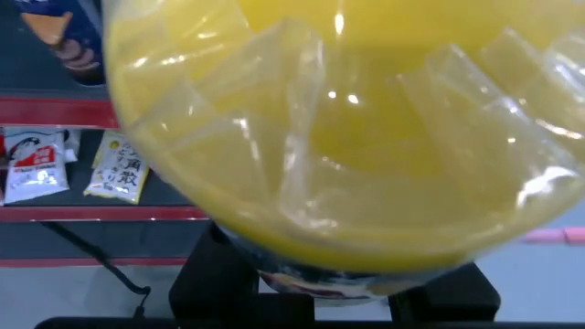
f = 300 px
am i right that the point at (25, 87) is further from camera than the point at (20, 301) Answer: no
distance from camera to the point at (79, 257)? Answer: around 105.3 cm
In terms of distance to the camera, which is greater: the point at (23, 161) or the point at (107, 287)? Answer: the point at (107, 287)
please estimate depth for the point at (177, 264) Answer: around 109.1 cm
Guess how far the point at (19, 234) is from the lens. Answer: around 106.2 cm
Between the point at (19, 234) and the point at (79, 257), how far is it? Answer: around 23.1 cm
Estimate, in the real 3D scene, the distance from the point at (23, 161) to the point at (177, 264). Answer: around 57.4 cm
